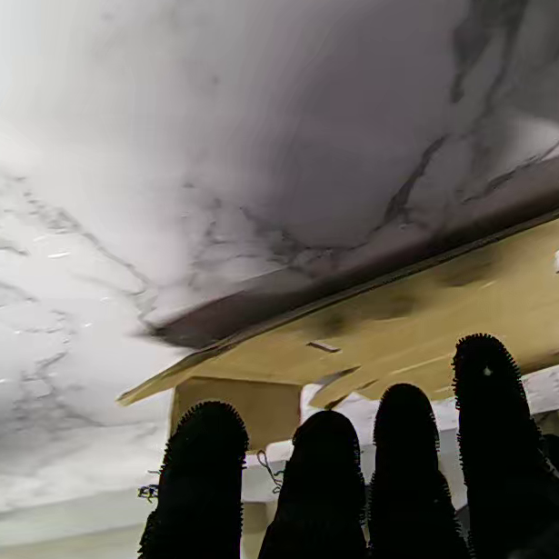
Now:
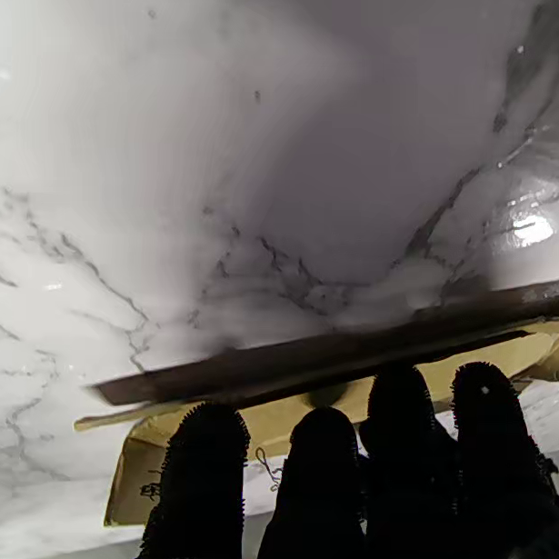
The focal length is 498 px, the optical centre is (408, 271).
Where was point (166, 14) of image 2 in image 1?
[119, 14]
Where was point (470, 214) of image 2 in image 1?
[443, 181]
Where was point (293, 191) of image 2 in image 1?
[265, 165]
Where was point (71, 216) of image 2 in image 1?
[65, 193]
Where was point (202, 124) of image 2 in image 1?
[169, 108]
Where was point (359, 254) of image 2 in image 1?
[340, 221]
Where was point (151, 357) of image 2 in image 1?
[158, 316]
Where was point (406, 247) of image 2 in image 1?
[384, 213]
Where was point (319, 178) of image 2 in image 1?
[288, 152]
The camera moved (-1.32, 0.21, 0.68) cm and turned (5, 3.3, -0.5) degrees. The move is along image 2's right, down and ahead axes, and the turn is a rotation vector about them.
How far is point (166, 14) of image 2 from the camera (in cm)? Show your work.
Same point in image 1: (119, 14)
Lens distortion: small
Corrected for the turn = (119, 14) rotated by (-5, -3.3, 0.5) degrees = (94, 56)
Disparity in x = 94 - 166 = -72 px
Pixels from centre = 94 - 408 = -314 px
Depth = (focal length * move right - pixels from centre * move ahead) / disparity = (498 * (-1.32) - (-314) * 0.68) / (-72) = (-657.36 - (-213.52)) / (-72) = -443.84 / (-72) = 6.2 cm
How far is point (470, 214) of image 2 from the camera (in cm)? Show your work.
Same point in image 1: (443, 181)
Lens distortion: small
Corrected for the turn = (443, 181) rotated by (-5, -3.3, 0.5) degrees = (415, 226)
Disparity in x = 415 - 470 = -55 px
Pixels from centre = 415 - 408 = 7 px
Depth = (focal length * move right - pixels from centre * move ahead) / disparity = (498 * (-1.32) - 7 * 0.68) / (-55) = (-657.36 - 4.76) / (-55) = -662.12 / (-55) = 12.0 cm
